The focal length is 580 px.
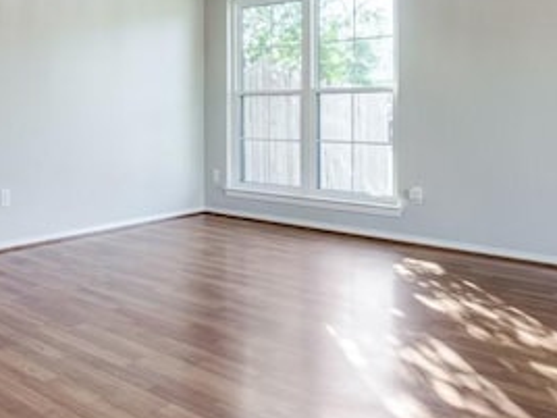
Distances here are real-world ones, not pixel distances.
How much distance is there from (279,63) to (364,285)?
98.0 inches

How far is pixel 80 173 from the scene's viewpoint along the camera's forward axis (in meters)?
4.59

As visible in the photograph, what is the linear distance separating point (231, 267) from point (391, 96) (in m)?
1.97

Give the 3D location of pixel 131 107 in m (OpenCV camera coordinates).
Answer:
(-1.32, -0.91, 5.00)

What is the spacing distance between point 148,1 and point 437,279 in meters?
3.28

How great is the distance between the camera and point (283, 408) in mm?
2257

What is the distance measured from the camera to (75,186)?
15.0ft

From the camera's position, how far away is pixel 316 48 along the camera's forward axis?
5.18m

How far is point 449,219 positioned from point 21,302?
3.14 m

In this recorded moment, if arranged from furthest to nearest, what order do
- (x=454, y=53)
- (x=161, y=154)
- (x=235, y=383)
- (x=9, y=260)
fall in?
(x=161, y=154), (x=454, y=53), (x=9, y=260), (x=235, y=383)

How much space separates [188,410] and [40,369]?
67 cm

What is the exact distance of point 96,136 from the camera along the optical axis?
469cm

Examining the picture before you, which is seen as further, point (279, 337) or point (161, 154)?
point (161, 154)

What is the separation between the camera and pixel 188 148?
5748mm

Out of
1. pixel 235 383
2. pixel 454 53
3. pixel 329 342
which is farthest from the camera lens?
pixel 454 53

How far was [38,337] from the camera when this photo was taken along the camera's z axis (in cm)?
264

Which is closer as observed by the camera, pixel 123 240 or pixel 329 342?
pixel 329 342

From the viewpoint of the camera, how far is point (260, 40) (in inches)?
218

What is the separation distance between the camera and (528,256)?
4.51 meters

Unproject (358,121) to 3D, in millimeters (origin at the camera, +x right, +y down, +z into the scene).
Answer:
(631, -767, 5086)

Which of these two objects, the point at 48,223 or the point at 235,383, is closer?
the point at 235,383

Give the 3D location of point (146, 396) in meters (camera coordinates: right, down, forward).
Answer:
(-0.51, 0.67, 2.23)

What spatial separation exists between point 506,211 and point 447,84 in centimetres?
98
